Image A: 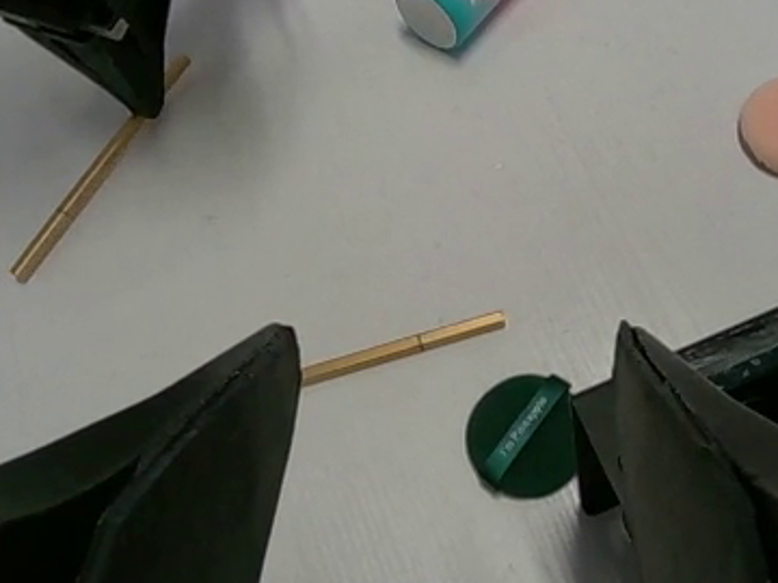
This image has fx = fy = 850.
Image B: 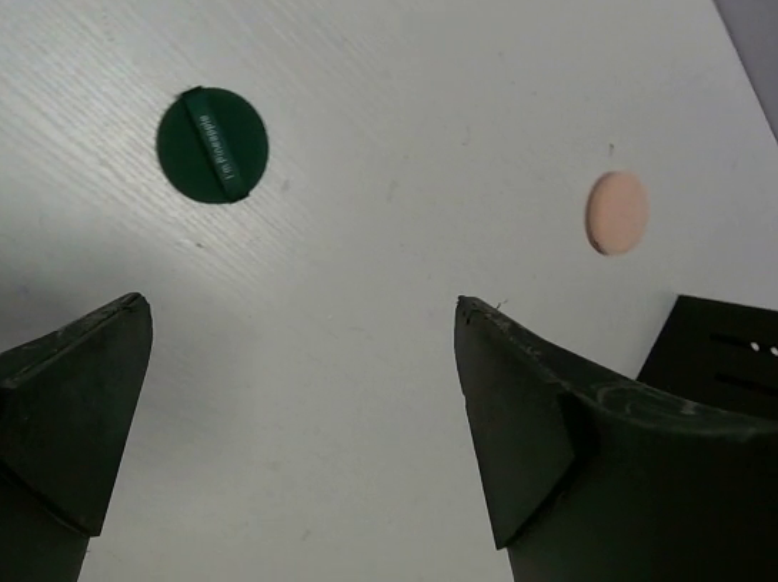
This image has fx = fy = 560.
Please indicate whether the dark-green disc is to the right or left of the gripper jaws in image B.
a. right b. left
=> b
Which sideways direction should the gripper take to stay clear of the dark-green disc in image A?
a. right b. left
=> b
